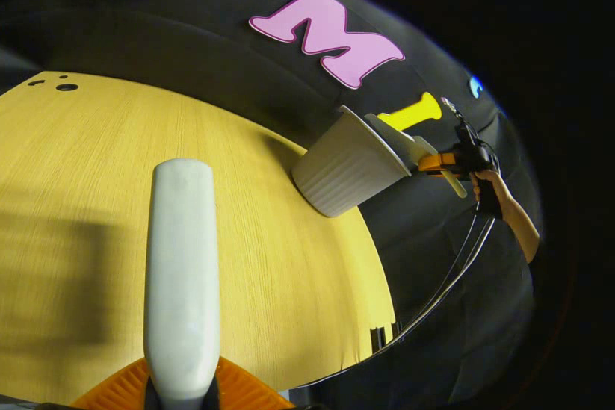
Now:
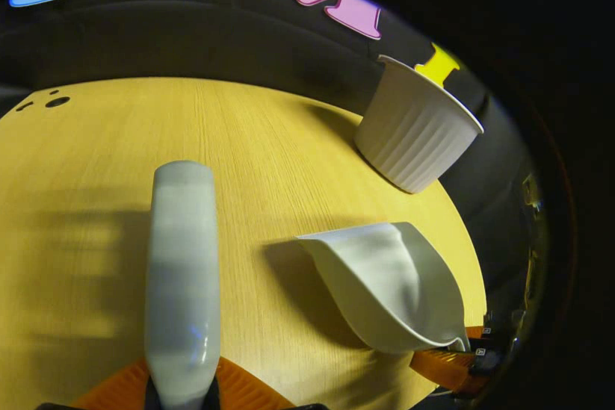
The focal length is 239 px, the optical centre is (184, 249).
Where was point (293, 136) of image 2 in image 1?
[243, 158]
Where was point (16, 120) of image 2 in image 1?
[27, 94]
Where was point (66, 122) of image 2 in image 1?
[71, 109]
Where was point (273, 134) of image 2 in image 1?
[228, 154]
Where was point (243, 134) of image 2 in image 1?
[207, 150]
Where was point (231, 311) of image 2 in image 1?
hidden
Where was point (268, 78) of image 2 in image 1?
[240, 107]
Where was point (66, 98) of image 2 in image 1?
[75, 85]
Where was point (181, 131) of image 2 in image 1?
[164, 139]
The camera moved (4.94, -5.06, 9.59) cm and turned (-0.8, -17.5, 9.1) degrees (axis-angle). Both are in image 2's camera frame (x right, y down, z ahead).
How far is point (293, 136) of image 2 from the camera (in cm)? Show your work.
In image 1: (243, 158)
Lens distortion: too large to triangulate
Depth ~ 29.3 cm
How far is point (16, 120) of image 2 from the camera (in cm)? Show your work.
In image 1: (27, 94)
Lens distortion: too large to triangulate
Depth ~ 30.2 cm
